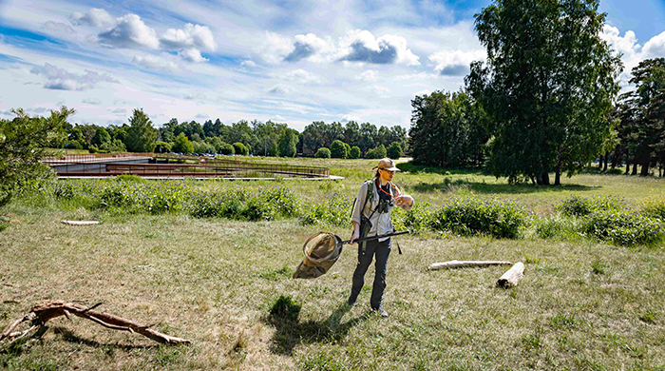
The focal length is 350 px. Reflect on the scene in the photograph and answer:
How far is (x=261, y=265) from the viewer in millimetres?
6438

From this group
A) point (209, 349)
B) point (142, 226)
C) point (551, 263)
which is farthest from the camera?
point (142, 226)

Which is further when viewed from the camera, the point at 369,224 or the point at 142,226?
the point at 142,226

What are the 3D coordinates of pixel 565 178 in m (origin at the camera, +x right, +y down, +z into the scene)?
(21.99, -0.67, 33.16)

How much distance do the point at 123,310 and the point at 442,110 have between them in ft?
190

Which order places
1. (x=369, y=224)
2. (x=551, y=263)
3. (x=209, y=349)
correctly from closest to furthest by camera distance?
(x=209, y=349) < (x=369, y=224) < (x=551, y=263)

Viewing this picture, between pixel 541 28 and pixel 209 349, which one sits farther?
pixel 541 28

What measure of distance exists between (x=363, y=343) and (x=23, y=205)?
11972 millimetres

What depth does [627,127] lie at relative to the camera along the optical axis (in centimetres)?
4203

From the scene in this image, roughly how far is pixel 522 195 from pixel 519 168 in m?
7.56

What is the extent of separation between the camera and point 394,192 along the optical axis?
4.62m

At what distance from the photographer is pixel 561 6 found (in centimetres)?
2422

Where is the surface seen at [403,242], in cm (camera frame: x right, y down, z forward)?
(179, 143, 890)

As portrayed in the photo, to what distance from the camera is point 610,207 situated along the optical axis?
10883 millimetres

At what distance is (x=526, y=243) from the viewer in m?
8.99

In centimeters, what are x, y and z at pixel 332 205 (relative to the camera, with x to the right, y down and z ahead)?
(2, 65, 1179)

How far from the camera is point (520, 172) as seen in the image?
25750 millimetres

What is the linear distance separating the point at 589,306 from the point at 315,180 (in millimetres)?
22267

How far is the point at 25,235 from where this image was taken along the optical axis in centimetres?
752

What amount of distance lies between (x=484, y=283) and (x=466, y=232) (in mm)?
4138

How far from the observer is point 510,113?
25500mm

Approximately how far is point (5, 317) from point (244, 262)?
3.33 metres

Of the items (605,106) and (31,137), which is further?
(605,106)
